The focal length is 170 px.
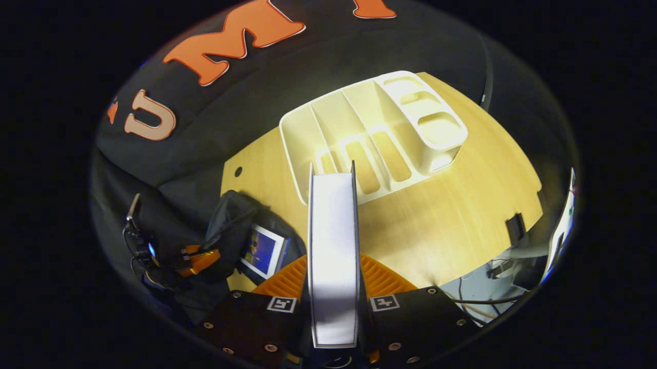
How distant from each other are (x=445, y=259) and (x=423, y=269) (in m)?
0.06

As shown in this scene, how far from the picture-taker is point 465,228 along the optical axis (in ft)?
0.86

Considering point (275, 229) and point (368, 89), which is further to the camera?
point (275, 229)

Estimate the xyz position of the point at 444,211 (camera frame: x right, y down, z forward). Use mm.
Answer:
(253, 57, 299)

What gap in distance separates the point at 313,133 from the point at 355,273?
0.41 meters

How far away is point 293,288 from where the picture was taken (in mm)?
88

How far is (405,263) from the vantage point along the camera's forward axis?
296 millimetres

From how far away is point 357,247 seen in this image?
0.354 feet

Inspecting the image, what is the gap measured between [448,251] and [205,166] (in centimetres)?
109.0

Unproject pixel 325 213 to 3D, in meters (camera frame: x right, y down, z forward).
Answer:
(-0.004, 0.020, 0.120)

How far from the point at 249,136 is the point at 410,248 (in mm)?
769

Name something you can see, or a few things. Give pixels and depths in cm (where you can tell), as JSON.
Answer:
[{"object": "blue-covered book", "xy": [263, 250], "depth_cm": 41.7}, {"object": "bookshelf", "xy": [372, 128], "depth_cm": 44.3}, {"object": "tabletop", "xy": [451, 215], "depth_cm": 28.8}, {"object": "schoolbag", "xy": [231, 225]}]

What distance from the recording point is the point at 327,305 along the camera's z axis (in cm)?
8.9

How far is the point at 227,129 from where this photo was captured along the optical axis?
55.3cm

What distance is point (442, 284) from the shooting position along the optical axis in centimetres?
23.8

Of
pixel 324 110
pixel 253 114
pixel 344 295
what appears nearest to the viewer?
pixel 344 295

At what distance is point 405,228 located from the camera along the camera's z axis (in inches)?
12.82

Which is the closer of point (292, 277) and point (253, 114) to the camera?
point (292, 277)
